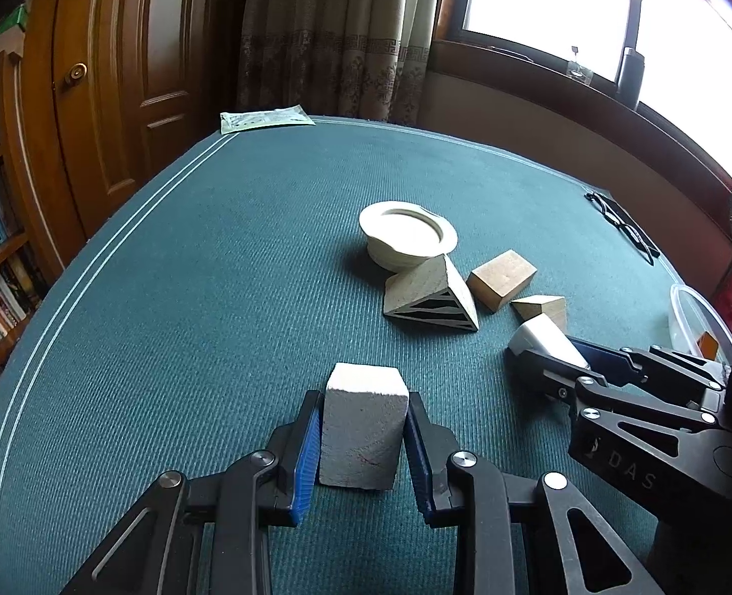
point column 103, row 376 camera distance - 11.5 cm
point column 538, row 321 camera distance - 15.4 cm
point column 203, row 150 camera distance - 32.5 cm
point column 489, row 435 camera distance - 12.7 cm
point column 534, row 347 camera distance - 14.5 cm
